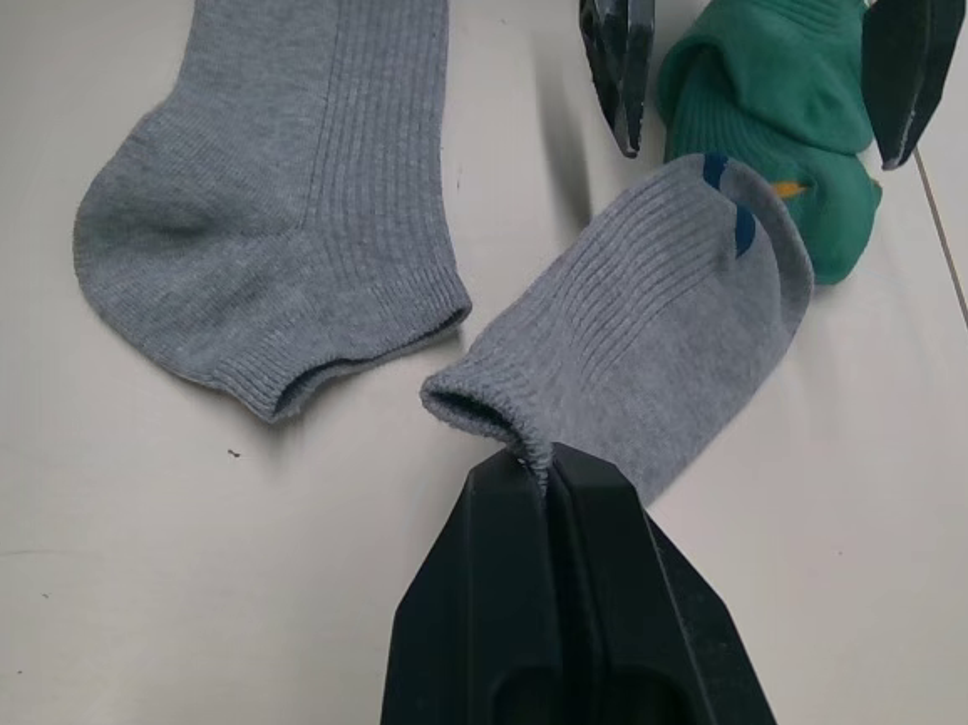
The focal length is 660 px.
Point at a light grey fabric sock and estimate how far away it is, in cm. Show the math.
Pixel: (260, 238)
Endpoints: (76, 223), (440, 195)
Apparent size = sqrt((440 - 76)^2 + (223 - 195)^2) = 365 px
True size ≈ 9.3 cm
Distance from the camera = focal length * true size / apparent size = 660 * 9.3 / 365 = 16.8 cm
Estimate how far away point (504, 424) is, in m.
0.089
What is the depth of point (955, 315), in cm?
27.9
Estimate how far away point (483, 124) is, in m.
0.217
